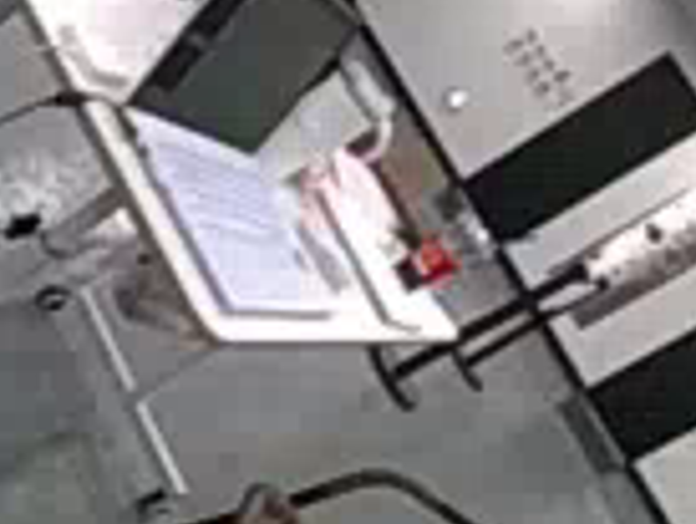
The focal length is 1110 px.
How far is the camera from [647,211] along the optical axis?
28.895ft

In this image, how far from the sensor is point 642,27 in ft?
28.018

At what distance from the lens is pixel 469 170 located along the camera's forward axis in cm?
885.0

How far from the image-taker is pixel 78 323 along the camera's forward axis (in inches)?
93.67

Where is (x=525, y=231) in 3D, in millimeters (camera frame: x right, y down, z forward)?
(1407, -252, 8906)

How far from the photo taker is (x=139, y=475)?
2297mm

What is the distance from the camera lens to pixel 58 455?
2.080 meters

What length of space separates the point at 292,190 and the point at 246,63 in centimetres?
32.3

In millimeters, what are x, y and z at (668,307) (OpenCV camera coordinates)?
(2547, 358, 8975)

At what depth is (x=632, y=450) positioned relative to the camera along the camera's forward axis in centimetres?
911.4

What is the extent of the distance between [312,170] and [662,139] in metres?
7.498

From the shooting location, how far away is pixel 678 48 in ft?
28.072

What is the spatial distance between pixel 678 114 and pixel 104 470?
731.8cm

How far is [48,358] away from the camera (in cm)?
223.6

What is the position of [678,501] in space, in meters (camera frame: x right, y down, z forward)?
(2.655, 1.925, 9.113)
